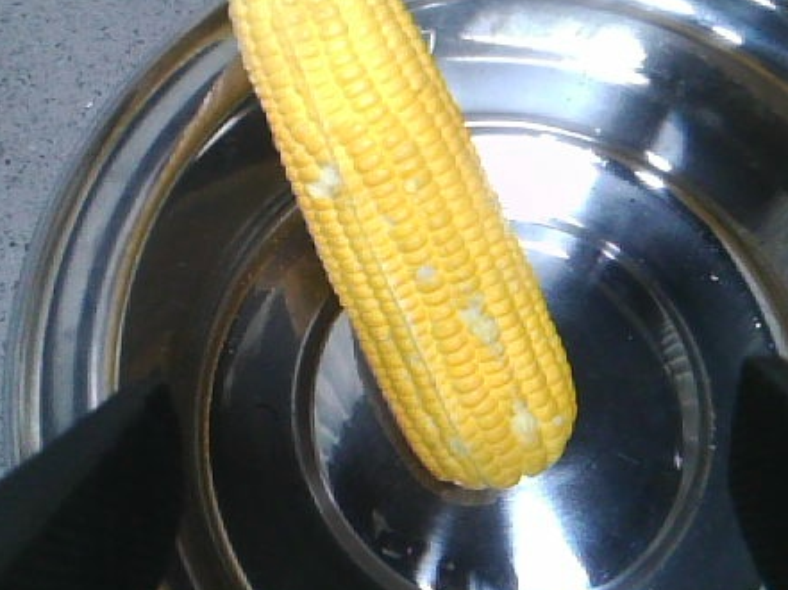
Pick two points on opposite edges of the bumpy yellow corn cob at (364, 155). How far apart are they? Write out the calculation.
Physical size ≈ 4.7 cm
Edges: (294, 188), (460, 113)
Apparent size = √((460 - 294)² + (188 - 113)²) = 182 px
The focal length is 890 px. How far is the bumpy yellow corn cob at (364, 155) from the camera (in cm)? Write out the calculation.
Depth = focal length · physical size / apparent size = 890 · 4.7 / 182 = 23.0 cm
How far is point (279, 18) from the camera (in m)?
0.214
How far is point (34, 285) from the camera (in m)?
0.206
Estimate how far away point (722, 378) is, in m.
0.287
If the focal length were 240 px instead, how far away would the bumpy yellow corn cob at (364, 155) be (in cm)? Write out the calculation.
Depth = focal length · physical size / apparent size = 240 · 4.7 / 182 = 6.2 cm
